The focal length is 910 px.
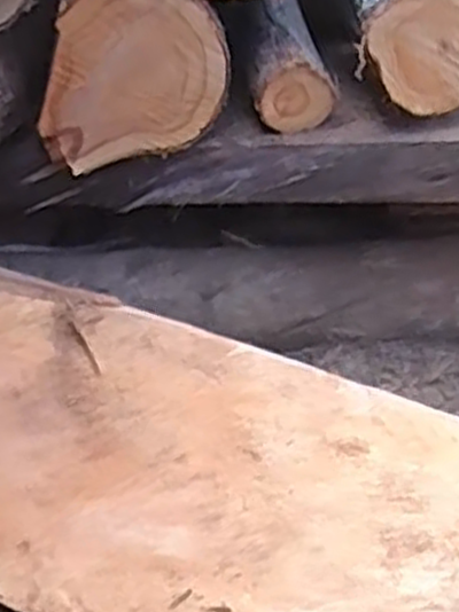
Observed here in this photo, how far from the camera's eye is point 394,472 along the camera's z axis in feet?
2.451

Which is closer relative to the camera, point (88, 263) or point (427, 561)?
point (427, 561)

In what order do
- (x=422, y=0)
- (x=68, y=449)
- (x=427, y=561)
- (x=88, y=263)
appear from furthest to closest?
(x=88, y=263) → (x=422, y=0) → (x=68, y=449) → (x=427, y=561)

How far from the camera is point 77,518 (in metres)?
0.813

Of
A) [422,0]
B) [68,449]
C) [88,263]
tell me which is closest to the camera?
[68,449]

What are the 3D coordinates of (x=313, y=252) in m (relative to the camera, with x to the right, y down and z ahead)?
(0.138, -0.087, 1.472)

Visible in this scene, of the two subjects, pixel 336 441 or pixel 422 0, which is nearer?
pixel 336 441

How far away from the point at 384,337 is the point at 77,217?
563mm

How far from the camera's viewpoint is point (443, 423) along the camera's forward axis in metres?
0.753

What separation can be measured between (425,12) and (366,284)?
491 mm

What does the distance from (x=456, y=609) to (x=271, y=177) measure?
65.5 cm

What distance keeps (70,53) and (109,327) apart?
1.395ft

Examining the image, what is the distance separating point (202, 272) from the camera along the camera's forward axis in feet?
4.661

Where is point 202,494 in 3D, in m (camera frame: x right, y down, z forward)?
(-0.022, 0.159, 0.790)

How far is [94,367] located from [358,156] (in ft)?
1.576

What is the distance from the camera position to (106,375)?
86.0 centimetres

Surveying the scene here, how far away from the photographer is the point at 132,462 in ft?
2.693

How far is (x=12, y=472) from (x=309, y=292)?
26.24 inches

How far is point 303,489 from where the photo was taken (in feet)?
2.502

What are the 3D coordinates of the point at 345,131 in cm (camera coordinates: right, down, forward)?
(15.2, -22.9, 116.8)

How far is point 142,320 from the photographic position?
0.879m

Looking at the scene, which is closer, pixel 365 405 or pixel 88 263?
pixel 365 405

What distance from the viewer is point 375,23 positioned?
104.3 cm
